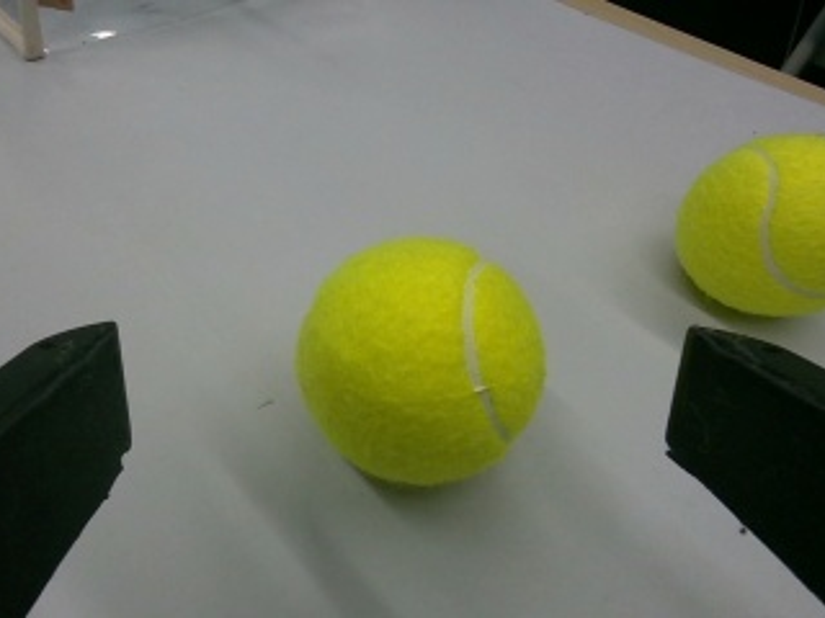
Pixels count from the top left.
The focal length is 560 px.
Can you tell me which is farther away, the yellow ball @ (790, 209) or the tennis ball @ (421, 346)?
the yellow ball

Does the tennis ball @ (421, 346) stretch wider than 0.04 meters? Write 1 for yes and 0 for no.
1

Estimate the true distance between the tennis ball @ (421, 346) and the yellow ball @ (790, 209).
5.6 inches

